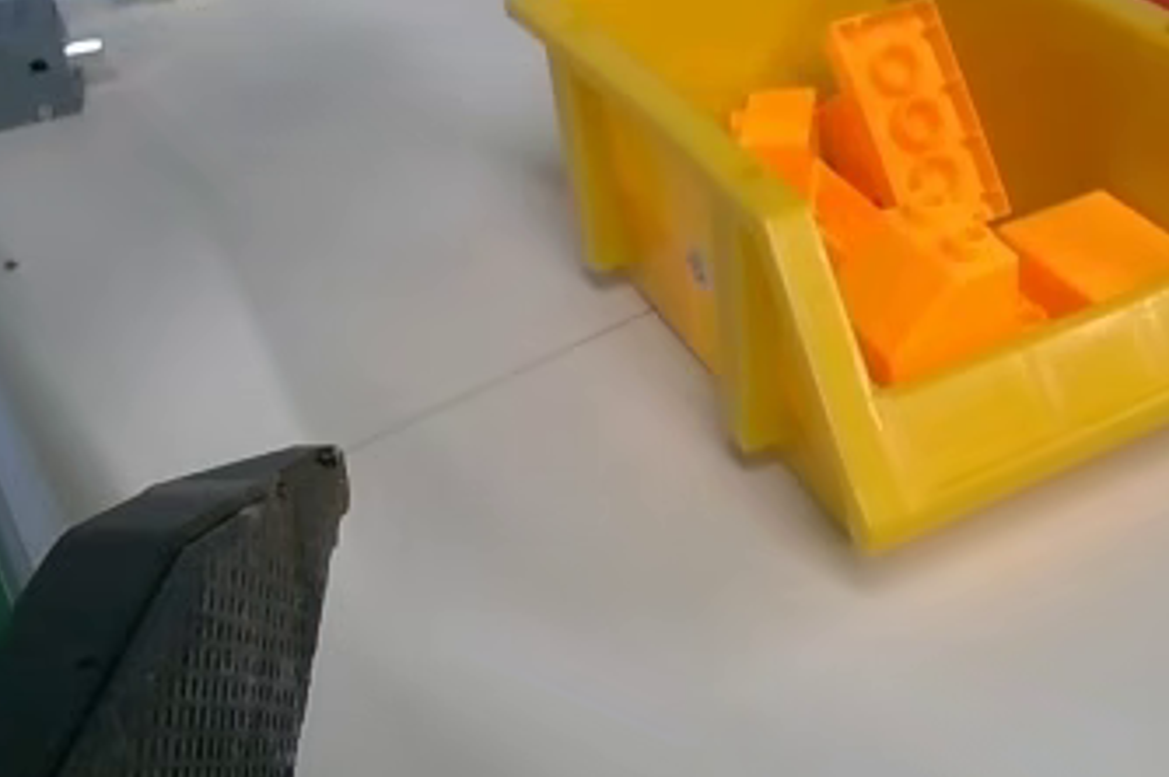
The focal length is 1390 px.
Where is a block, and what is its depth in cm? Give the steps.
Position in the image: (901, 131)
Endpoints: (824, 153), (972, 99)
Apparent size = sqrt((972 - 824)^2 + (153 - 99)^2) = 158 px
Real size ≈ 4.1 cm
Distance from the camera = focal length * real size / apparent size = 1390 * 4.1 / 158 = 36.1 cm
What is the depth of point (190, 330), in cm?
38.2
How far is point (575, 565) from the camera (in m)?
0.287
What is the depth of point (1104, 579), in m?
0.263
